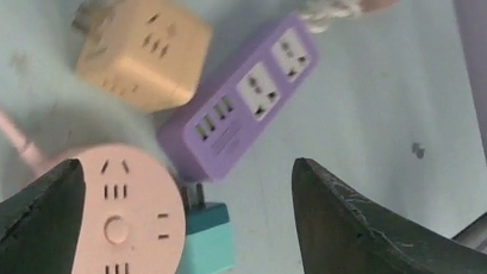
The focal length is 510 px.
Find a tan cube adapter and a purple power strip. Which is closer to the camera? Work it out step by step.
Tan cube adapter: at (141, 62), depth ≈ 28.6 cm
Purple power strip: at (207, 136), depth ≈ 34.6 cm
Depths: 28.6 < 34.6
Closer: tan cube adapter
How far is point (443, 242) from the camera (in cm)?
8.7
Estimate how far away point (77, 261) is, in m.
0.278
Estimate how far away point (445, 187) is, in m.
0.608
